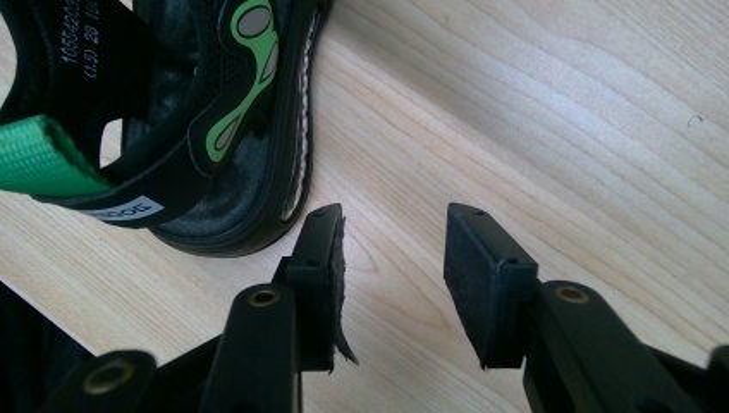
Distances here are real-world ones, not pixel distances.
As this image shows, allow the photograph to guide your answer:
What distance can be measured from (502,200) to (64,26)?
16.2 cm

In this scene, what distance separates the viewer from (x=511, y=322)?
0.073 metres

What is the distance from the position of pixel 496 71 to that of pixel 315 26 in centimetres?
7.6

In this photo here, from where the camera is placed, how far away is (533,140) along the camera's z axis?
15.4 centimetres

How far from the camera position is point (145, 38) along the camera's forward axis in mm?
137

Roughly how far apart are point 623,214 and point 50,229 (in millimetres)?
258

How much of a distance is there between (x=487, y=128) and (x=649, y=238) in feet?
0.261

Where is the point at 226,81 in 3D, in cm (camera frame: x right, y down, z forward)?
(-3.8, -3.4, 10.2)

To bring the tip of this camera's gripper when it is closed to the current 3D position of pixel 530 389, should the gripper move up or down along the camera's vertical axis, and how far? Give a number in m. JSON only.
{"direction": "down", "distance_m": 0.028}

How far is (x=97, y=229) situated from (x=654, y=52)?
0.253 metres

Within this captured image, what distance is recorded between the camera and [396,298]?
0.536 ft

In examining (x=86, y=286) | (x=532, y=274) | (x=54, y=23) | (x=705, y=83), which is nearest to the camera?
(x=532, y=274)

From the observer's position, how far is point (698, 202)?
5.86 inches

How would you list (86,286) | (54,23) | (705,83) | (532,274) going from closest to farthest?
1. (532,274)
2. (54,23)
3. (705,83)
4. (86,286)

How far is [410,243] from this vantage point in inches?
6.35

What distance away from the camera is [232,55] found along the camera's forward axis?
0.104 meters

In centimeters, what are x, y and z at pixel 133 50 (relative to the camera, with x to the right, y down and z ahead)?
(-8.2, -5.5, 13.2)

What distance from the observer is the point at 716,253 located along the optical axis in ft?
0.490

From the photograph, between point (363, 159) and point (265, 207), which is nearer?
point (265, 207)

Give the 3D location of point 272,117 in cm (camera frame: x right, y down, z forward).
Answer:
(-3.2, -3.1, 13.2)

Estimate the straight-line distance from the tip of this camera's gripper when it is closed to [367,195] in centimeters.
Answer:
5.1

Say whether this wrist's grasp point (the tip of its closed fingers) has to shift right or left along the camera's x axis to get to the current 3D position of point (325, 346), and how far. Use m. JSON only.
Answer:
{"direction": "left", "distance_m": 0.017}

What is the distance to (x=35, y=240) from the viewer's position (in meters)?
0.179

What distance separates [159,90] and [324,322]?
0.375 ft

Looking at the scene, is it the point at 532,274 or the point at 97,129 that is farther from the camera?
the point at 97,129

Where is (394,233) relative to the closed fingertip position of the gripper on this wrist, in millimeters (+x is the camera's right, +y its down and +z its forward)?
(4, 5, 49)

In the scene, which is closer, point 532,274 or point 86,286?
point 532,274
